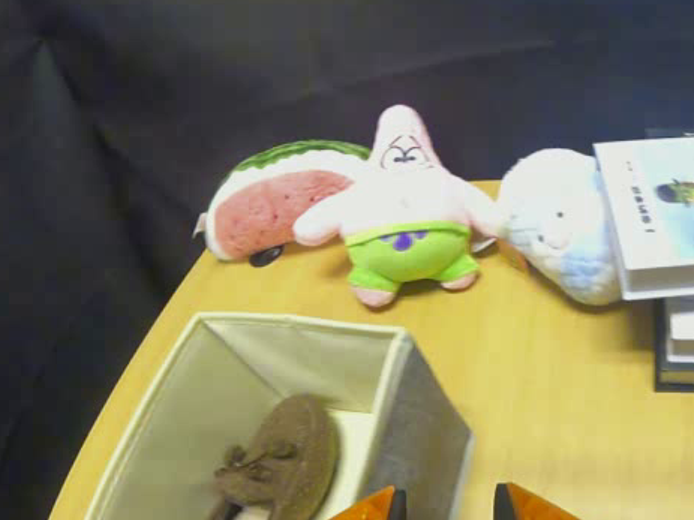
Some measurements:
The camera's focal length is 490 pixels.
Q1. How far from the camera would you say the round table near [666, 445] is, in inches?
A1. 11.8 in.

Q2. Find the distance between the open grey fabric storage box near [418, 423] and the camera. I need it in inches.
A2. 11.1 in.

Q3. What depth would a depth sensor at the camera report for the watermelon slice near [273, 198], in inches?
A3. 24.6 in.

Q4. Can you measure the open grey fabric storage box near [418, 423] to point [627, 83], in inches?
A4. 20.5 in.

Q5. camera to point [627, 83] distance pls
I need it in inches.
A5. 19.7 in.

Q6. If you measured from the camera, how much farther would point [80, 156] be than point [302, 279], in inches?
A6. 12.6 in.

